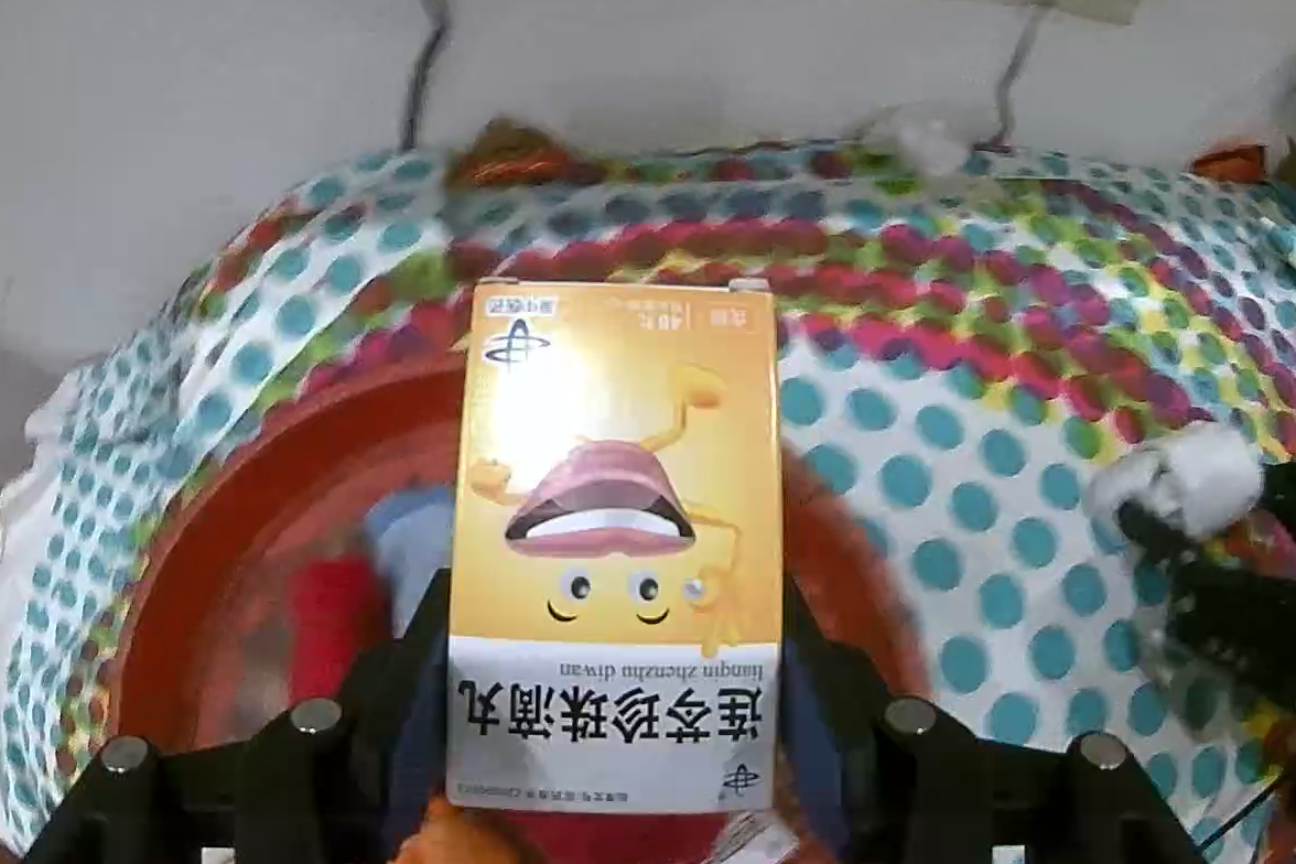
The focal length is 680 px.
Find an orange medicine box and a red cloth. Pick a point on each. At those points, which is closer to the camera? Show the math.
Orange medicine box: pixel (619, 460), depth ≈ 10.3 cm
Red cloth: pixel (337, 604), depth ≈ 21.1 cm
Depths: 10.3 < 21.1
Closer: orange medicine box
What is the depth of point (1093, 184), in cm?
36.0
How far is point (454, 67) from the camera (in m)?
0.345
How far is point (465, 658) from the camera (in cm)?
9.7
